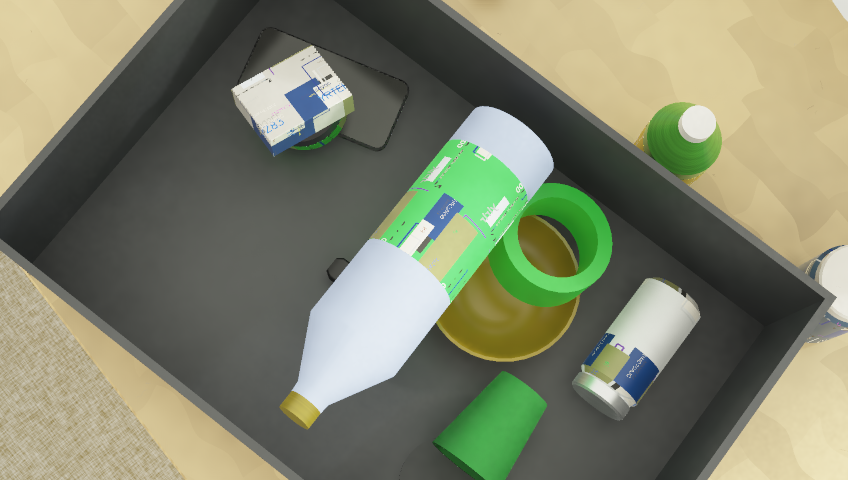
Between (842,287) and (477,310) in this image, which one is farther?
(477,310)

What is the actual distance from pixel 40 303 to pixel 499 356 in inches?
34.96

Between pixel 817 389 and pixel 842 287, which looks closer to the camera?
pixel 842 287

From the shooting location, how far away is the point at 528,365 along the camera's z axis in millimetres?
1288

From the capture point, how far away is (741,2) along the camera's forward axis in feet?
4.526

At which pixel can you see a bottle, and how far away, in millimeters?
(418, 260), 1112 millimeters

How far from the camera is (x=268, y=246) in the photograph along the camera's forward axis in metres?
1.297

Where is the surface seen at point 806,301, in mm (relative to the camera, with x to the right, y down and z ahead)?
(332, 53, 1180)

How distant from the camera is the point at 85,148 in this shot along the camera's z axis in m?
1.198

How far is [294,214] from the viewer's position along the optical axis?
1.305 meters

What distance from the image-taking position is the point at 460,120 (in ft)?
4.375

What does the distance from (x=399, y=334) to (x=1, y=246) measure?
0.334m

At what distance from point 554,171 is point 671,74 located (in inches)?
6.22

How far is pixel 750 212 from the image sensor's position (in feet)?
4.380

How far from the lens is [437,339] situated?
4.226 feet

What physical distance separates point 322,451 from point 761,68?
22.74 inches

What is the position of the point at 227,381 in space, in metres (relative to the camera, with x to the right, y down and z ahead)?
(-0.183, 0.132, 1.269)
